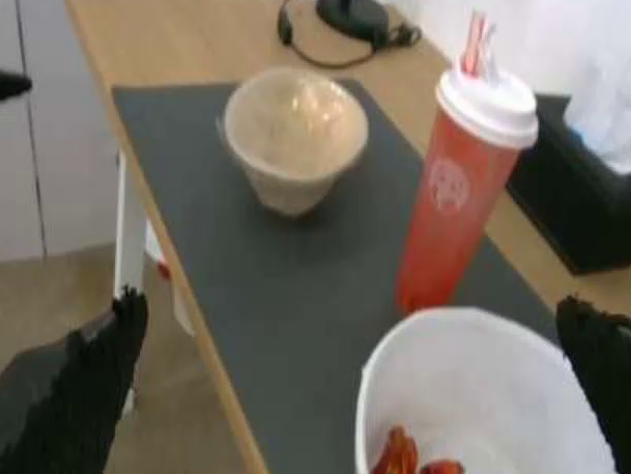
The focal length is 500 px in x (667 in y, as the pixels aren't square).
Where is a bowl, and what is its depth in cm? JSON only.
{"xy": [294, 129], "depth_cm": 62.4}
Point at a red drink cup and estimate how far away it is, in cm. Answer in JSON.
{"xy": [485, 121], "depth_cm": 39.9}
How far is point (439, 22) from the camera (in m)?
1.028
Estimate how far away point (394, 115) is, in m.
0.795
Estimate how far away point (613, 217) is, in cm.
62.9
